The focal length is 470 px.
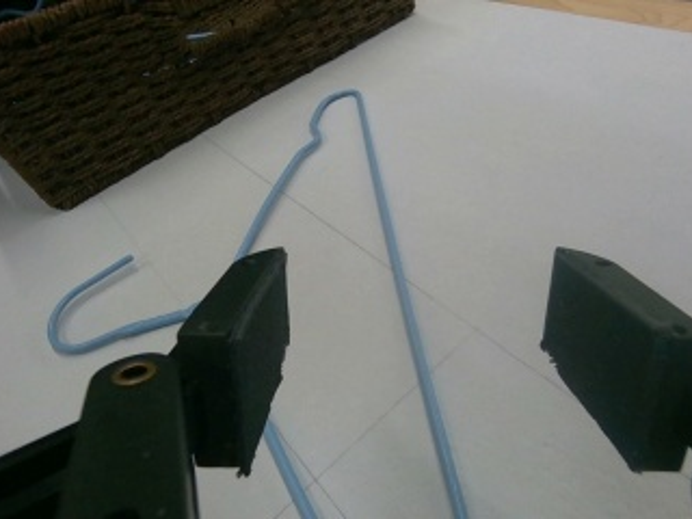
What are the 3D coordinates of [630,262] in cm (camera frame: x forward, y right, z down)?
(21.1, 13.3, 0.2)

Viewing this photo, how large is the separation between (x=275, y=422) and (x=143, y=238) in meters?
0.170

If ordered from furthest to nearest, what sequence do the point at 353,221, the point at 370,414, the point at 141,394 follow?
1. the point at 353,221
2. the point at 370,414
3. the point at 141,394

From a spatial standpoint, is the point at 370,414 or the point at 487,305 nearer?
the point at 370,414

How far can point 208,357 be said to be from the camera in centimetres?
7.2

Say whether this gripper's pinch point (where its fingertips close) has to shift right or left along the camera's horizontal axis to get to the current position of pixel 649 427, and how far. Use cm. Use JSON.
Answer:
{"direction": "right", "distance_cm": 3.1}

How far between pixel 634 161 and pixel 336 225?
0.173m

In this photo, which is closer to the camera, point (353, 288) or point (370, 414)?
point (370, 414)

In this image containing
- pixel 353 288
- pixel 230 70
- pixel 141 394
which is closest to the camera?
pixel 141 394

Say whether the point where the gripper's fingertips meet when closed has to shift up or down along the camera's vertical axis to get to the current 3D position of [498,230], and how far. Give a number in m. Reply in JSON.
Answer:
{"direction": "up", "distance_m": 0.022}

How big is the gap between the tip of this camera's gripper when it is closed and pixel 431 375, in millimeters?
99

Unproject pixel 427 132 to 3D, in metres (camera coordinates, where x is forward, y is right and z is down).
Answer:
(0.319, 0.056, -0.087)

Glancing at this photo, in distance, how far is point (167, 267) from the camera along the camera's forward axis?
288mm

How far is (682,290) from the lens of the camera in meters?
0.195

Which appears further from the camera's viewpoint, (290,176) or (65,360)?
(290,176)

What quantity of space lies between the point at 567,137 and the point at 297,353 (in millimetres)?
207

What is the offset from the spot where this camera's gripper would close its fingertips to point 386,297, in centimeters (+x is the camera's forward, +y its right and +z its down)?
(12.1, 0.4, 1.2)

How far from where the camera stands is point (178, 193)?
0.338 metres

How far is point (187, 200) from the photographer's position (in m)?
0.331

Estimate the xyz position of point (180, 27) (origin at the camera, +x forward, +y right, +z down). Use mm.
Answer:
(341, -117, -166)

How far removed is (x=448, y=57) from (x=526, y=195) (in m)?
0.184

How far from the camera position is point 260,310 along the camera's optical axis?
0.084 m

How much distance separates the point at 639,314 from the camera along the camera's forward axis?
0.071 metres

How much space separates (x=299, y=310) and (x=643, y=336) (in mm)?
185

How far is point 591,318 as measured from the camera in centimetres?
8.4

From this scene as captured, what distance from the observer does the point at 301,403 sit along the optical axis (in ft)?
0.673

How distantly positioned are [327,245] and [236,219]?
71mm
